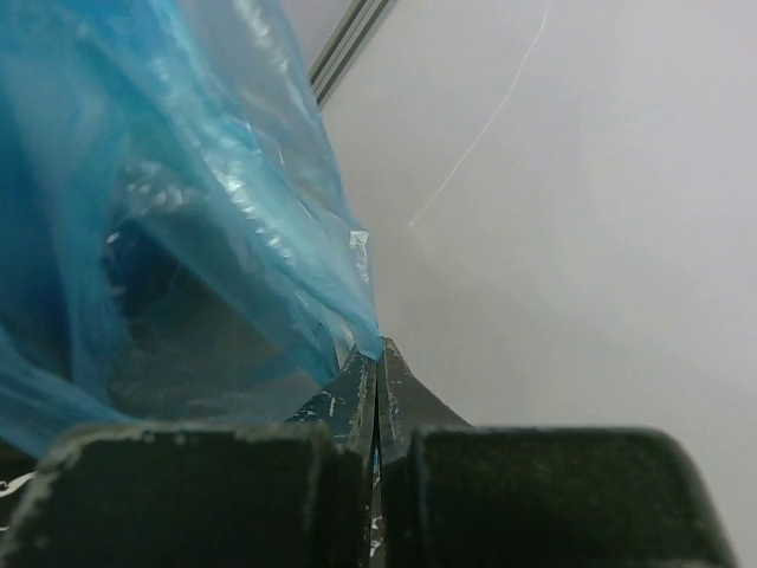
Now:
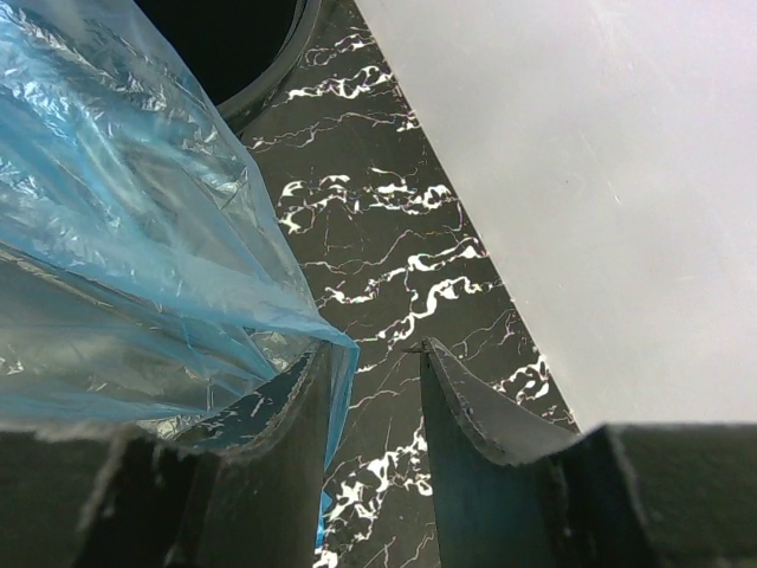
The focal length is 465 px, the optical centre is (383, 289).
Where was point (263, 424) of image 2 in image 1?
on the gripper
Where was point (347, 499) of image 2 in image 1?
out of view
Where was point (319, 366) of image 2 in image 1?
on the gripper
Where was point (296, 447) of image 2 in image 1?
on the gripper
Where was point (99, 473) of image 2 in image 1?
on the gripper
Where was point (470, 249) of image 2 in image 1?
hidden
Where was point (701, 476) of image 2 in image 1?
on the gripper
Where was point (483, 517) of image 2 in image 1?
on the gripper
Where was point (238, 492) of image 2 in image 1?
on the gripper
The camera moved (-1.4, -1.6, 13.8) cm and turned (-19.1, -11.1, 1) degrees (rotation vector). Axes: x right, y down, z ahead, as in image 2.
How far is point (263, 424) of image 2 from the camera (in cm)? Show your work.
Match in image 1: it moves with the camera, so can't triangulate
Depth ~ 8.1 cm
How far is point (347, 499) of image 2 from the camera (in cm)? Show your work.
Match in image 1: out of view, so can't triangulate
Depth ~ 39.7 cm
